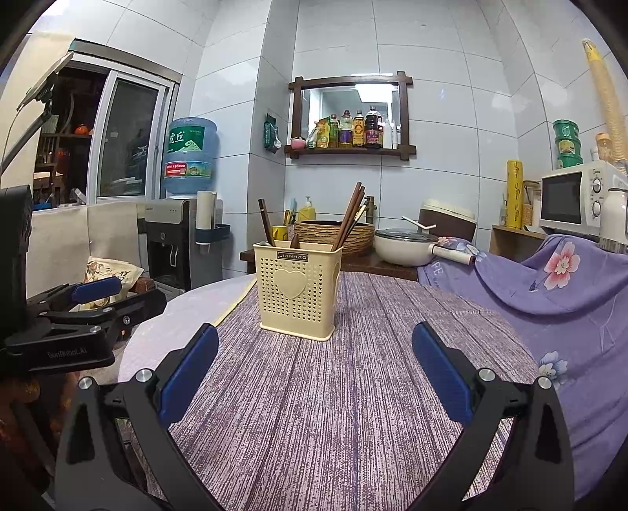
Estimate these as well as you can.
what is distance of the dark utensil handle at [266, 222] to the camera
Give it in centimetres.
Approximately 44.6 centimeters.
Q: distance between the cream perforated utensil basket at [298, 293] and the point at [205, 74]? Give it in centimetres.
Approximately 154.6 centimeters.
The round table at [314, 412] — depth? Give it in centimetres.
Approximately 23.1 centimeters.
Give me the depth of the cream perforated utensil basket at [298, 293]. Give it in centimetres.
Approximately 38.8 centimeters.
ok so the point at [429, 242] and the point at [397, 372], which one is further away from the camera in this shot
The point at [429, 242].
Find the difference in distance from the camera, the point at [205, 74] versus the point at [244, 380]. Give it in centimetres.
Approximately 82.3 centimeters.
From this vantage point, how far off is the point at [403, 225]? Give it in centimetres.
Approximately 130.0 centimeters.
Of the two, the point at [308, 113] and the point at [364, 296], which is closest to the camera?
The point at [364, 296].
